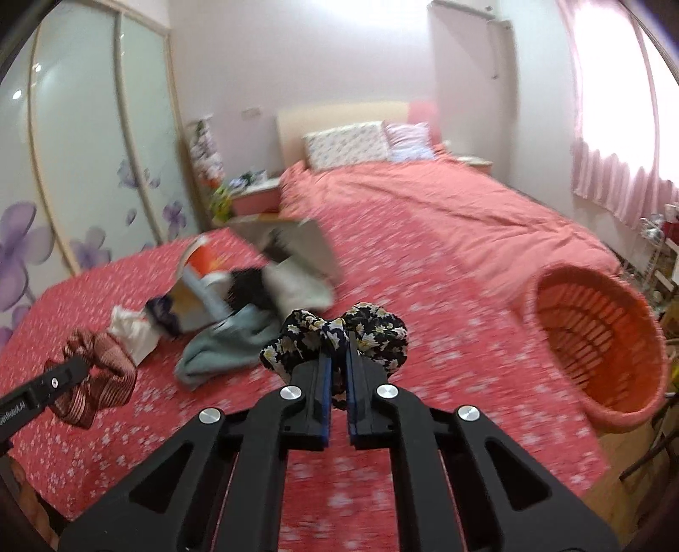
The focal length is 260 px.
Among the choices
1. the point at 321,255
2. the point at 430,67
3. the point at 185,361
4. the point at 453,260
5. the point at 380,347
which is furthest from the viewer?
the point at 430,67

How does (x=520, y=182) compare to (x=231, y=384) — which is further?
(x=520, y=182)

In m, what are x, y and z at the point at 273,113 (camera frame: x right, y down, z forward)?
(-0.557, -1.342, 1.814)

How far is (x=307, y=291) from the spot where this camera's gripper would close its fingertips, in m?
0.118

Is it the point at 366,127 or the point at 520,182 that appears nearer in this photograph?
the point at 366,127

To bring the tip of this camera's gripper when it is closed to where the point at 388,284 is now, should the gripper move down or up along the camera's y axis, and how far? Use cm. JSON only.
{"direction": "up", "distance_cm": 2.7}

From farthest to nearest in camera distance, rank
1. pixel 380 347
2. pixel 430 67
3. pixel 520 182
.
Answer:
1. pixel 520 182
2. pixel 430 67
3. pixel 380 347

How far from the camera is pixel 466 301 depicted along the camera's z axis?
0.822ft

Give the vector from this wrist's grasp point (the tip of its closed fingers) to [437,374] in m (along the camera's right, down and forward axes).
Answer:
(0.076, 0.041, 0.060)

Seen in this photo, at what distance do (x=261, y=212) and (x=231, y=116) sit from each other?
89.9 cm

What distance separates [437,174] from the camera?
5.115 feet

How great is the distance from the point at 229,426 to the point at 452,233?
0.959 meters

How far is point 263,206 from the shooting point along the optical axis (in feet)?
6.188

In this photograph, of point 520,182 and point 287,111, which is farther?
point 520,182

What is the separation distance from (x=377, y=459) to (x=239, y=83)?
240.0cm

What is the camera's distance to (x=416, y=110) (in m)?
1.917

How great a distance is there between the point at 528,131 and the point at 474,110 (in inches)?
25.85

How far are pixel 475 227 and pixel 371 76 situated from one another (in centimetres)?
175.8

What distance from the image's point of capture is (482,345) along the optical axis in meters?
0.202

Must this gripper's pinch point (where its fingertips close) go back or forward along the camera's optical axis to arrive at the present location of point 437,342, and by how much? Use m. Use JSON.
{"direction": "forward", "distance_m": 0.086}

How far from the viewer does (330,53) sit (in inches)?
62.84

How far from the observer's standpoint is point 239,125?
71.03 inches

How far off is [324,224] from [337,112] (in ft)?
6.085

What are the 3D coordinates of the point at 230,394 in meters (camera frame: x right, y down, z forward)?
(-0.094, 0.100, 0.193)

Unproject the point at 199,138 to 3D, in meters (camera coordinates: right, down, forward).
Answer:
(-1.105, -1.083, 1.633)

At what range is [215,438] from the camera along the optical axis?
5.3cm

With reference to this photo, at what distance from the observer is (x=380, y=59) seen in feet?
5.483
